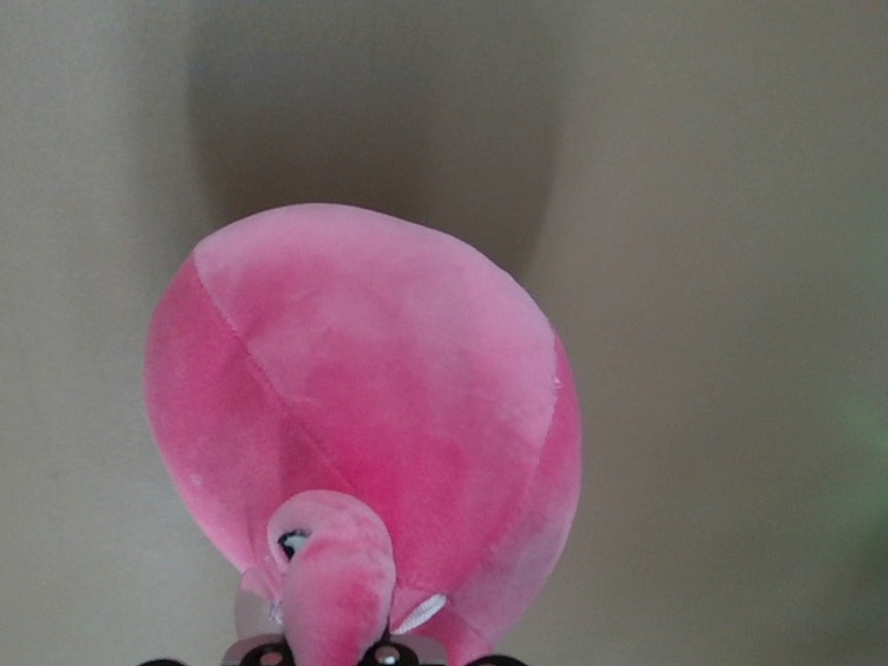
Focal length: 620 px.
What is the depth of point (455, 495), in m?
0.17
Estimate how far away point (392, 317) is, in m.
0.18
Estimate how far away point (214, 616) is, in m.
0.44
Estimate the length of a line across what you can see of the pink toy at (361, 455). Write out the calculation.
Real size: about 12.4 cm
Opposite edges: (206, 532), (563, 356)
Size in the image = sqrt((563 - 206)^2 + (532 - 356)^2) = 398 px
